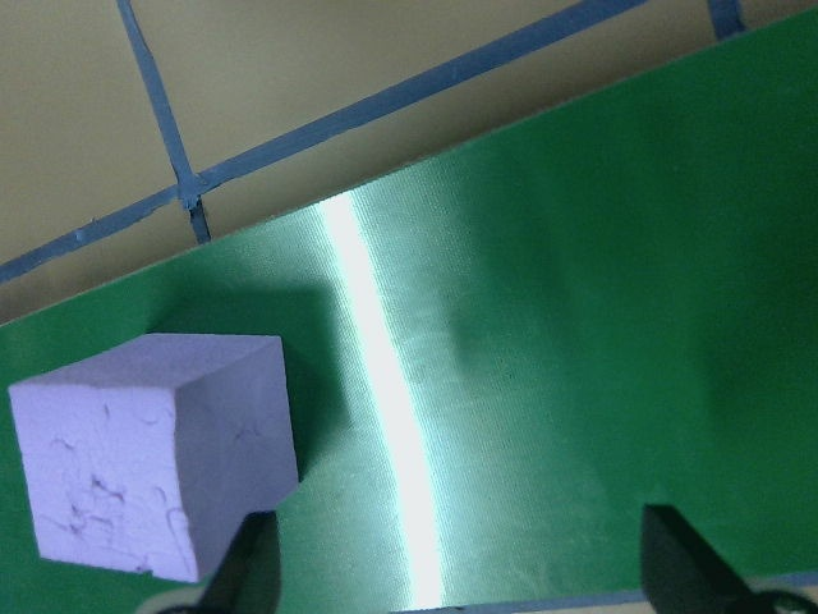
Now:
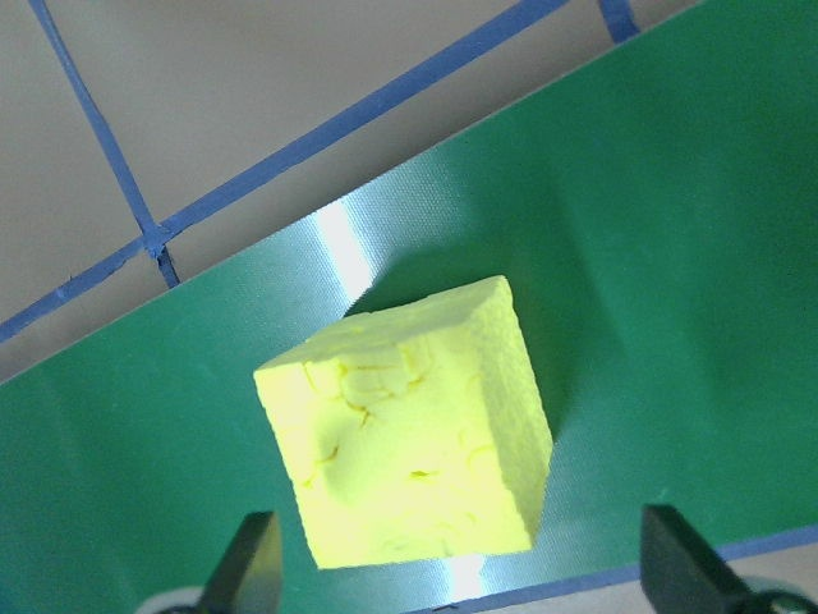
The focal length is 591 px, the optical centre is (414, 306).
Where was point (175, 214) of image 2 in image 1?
[215, 165]
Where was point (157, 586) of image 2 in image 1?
hidden
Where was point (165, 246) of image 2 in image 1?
[200, 198]
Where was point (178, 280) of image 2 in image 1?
[208, 236]
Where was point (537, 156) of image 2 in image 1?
[645, 142]
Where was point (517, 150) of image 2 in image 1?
[623, 132]
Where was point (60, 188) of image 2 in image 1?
[94, 124]
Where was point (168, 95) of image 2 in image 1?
[224, 38]
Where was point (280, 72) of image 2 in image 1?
[350, 27]
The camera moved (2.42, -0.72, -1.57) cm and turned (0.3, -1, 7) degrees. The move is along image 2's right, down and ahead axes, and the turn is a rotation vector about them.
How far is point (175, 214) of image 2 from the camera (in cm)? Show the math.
In image 1: (215, 165)
Lens distortion: small
Corrected for the turn = (215, 165) rotated by (-0.3, 1, -7) degrees = (211, 194)
Parallax in x = 211 - 175 = 36 px
Pixels from centre = 211 - 414 = -203 px
Depth = (focal length × move right - pixels from centre × move ahead) / parallax = (591 × 2.42 - (-203) × (-1.57)) / 36 = (1430.22 - 318.71) / 36 = 1111.51 / 36 = 30.9 cm
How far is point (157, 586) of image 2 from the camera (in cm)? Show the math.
In image 1: hidden, so can't triangulate
Depth ≈ 26.8 cm
